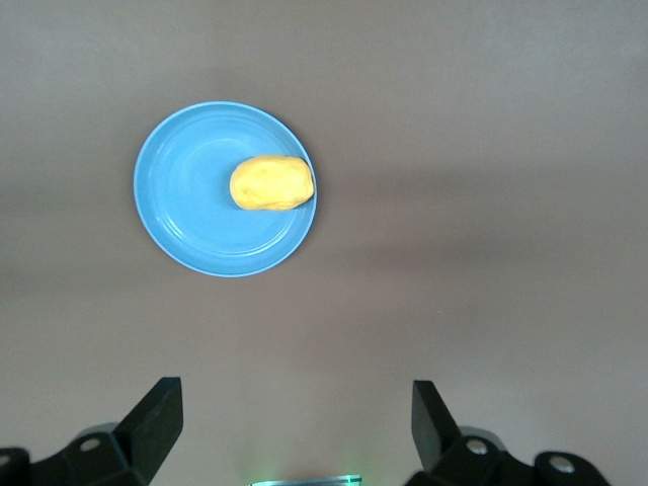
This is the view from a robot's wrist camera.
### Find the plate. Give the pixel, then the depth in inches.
(192, 203), 17.8 inches

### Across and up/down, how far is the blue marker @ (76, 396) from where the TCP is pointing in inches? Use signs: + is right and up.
Not found

